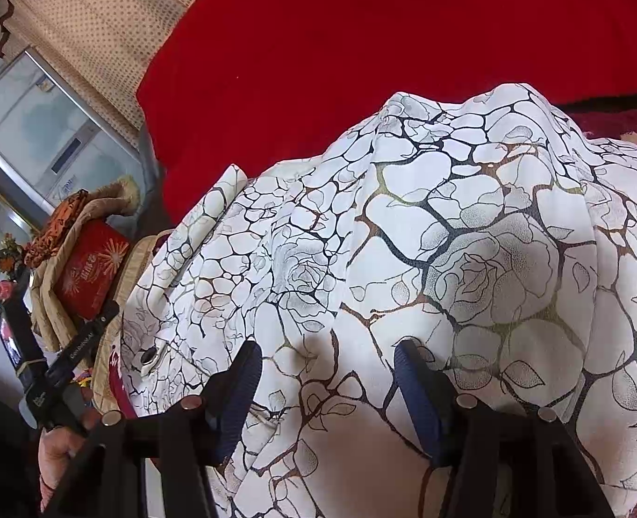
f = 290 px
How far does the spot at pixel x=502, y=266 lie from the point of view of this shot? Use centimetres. 10 cm
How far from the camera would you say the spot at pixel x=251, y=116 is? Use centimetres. 47 cm
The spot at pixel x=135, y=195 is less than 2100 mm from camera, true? yes
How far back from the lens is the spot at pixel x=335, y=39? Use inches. 13 in
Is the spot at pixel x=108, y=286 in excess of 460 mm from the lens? yes
